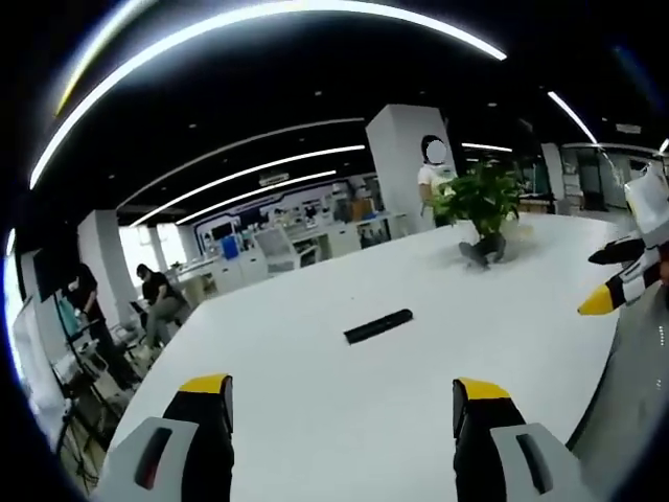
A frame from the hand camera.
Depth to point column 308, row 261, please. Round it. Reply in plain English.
Close to 2.31 m.

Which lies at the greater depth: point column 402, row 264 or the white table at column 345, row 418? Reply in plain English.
Point column 402, row 264 lies farther out.

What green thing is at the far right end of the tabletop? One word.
Plant

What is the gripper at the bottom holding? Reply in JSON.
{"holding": null}

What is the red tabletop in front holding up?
The large tabletop in front is white, not red, and it has a dark bar-shaped object and a plant on it.

